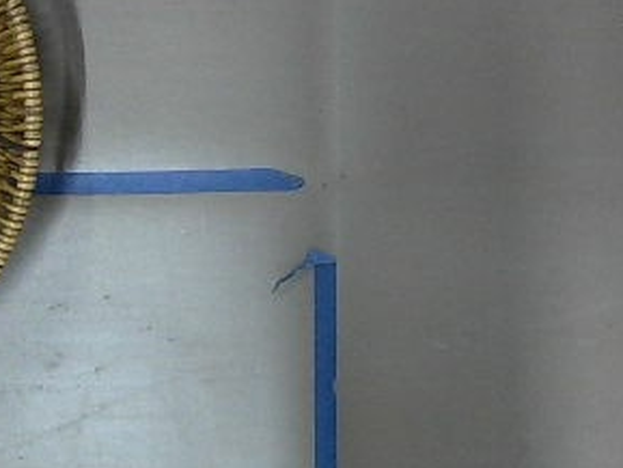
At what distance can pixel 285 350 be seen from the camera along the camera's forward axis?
0.43 metres

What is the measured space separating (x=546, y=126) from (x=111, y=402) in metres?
0.22

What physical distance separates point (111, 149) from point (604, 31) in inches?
8.39

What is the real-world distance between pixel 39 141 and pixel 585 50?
0.763 feet

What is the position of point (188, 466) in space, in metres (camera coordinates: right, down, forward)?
(-0.054, 0.101, 0.437)

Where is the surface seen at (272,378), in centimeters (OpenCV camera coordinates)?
(-1.7, 6.2, 43.3)

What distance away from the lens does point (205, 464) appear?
1.433 ft

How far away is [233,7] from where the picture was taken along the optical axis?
16.31 inches

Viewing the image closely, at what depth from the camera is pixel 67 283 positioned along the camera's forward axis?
42.6cm

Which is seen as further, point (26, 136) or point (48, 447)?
point (48, 447)

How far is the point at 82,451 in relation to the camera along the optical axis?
43.4 centimetres

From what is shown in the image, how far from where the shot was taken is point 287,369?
1.420 ft

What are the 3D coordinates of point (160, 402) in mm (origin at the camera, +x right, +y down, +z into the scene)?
(-66, 73, 433)

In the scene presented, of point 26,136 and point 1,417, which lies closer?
point 26,136

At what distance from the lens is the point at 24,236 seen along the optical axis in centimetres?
42.3

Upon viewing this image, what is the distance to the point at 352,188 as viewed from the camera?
425 millimetres

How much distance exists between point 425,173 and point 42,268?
0.555ft

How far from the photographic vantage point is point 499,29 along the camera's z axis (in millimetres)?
419

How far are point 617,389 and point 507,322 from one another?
0.183ft

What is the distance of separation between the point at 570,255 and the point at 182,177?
0.552 feet
